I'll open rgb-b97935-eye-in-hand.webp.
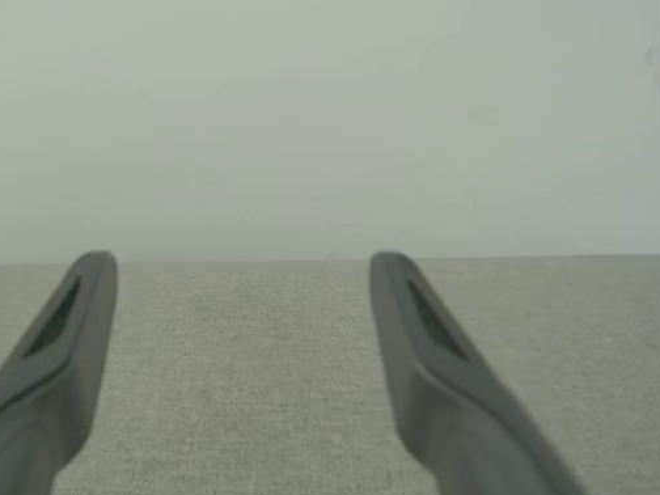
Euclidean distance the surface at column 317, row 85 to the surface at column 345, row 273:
234 mm
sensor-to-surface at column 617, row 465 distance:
301 mm
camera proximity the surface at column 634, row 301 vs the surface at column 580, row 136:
the surface at column 634, row 301
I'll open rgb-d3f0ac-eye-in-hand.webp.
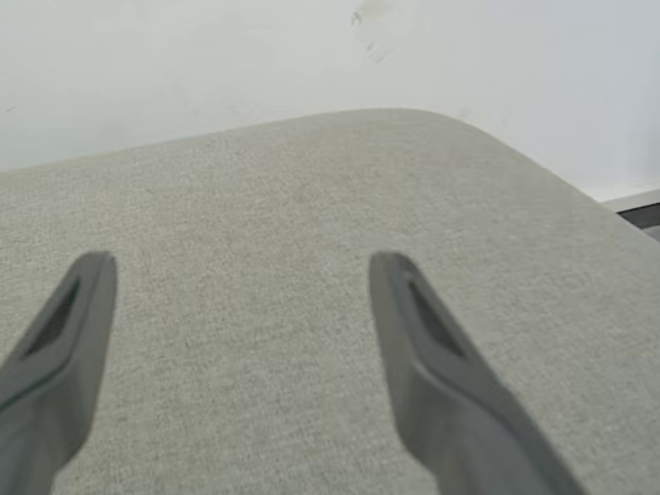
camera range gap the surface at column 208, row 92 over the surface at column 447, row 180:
234 mm
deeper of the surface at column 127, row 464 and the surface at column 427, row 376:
the surface at column 127, row 464
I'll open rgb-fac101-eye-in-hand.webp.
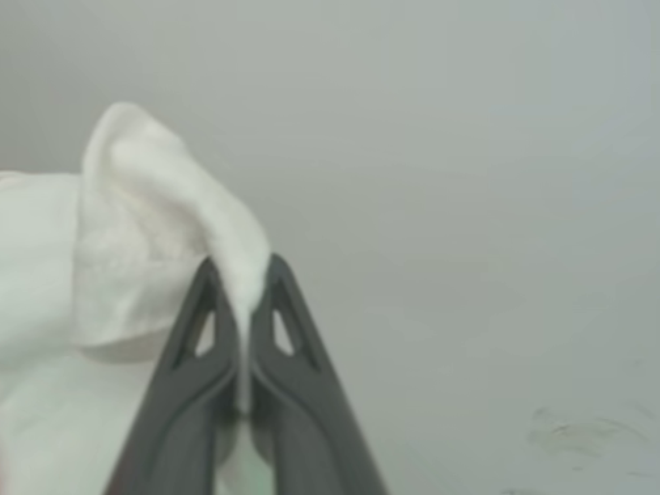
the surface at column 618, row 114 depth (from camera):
425 mm
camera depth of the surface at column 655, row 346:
515 mm
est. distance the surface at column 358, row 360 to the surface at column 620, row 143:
264 mm
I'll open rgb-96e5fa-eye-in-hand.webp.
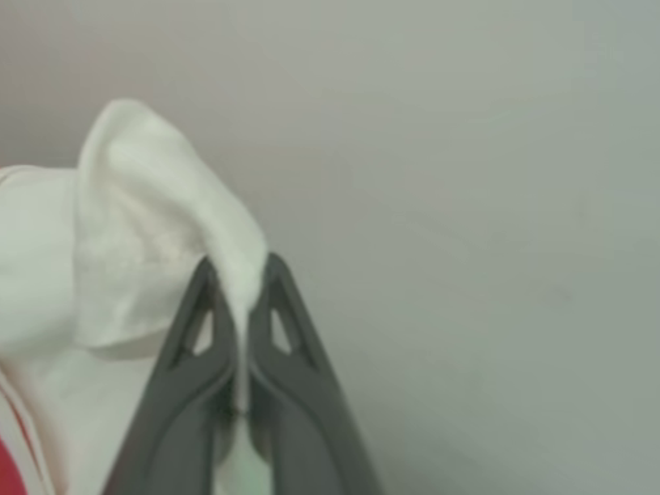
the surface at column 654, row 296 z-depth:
386 mm
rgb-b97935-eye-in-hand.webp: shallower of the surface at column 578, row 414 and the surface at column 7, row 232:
the surface at column 578, row 414
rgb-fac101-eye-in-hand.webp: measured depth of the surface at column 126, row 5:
424 mm
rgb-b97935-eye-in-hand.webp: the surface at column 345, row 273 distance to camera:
475 mm
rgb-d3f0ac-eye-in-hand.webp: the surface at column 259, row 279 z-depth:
299 mm
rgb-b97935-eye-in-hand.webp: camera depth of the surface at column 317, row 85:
625 mm
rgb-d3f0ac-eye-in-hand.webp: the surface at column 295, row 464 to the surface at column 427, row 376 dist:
147 mm
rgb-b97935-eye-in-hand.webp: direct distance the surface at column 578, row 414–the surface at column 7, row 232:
605 mm
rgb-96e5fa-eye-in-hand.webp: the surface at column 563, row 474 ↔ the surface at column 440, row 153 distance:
285 mm
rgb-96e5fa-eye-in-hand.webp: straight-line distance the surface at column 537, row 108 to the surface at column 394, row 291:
147 mm
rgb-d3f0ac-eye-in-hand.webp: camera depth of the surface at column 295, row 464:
219 mm
